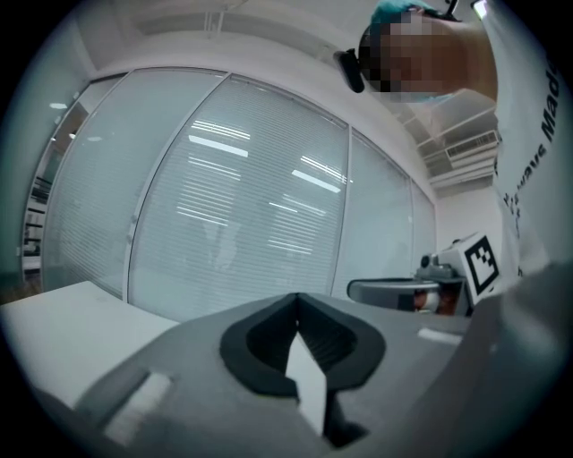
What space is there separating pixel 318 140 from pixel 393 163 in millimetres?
1314

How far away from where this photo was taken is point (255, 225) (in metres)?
0.761

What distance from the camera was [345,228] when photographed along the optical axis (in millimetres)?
1017

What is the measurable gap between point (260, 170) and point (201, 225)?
475 millimetres

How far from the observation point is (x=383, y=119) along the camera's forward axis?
163.8 centimetres

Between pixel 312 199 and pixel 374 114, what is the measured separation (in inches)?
82.59

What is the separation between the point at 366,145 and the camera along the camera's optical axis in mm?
1301

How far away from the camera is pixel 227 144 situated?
0.726m

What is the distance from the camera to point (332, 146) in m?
1.074

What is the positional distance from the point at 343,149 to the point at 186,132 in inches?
50.02

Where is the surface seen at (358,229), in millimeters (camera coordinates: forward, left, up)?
(1083, -599, -6)

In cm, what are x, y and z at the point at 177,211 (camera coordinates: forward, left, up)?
(59.6, 58.7, 9.1)

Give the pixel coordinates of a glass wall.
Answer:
(251, 197)

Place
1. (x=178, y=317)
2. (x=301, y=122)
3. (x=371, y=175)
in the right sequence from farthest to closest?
1. (x=371, y=175)
2. (x=301, y=122)
3. (x=178, y=317)

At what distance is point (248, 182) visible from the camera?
0.763 metres

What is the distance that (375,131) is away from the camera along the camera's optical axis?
57.10 inches

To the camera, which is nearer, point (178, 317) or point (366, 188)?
point (178, 317)

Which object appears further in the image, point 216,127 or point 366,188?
point 366,188
